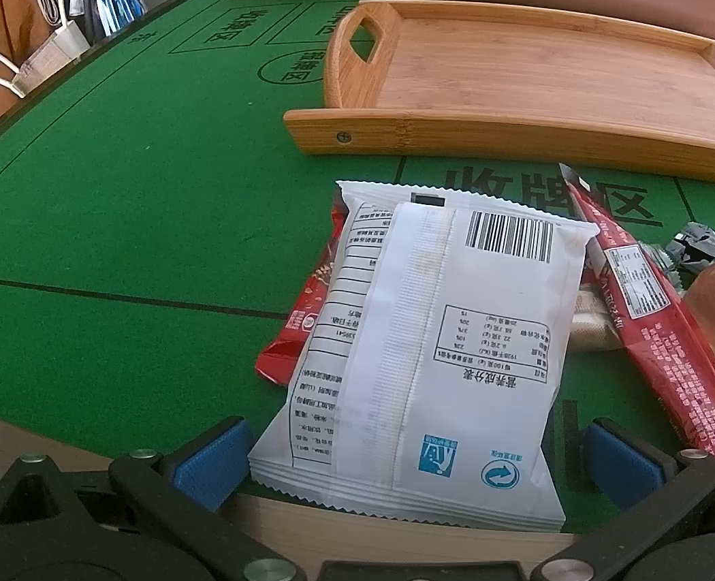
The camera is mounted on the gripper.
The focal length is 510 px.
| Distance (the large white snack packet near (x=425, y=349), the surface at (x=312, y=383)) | 3.3 centimetres |
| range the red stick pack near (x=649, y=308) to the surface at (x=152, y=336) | 19.5 centimetres |
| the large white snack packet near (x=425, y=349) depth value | 13.7 centimetres |
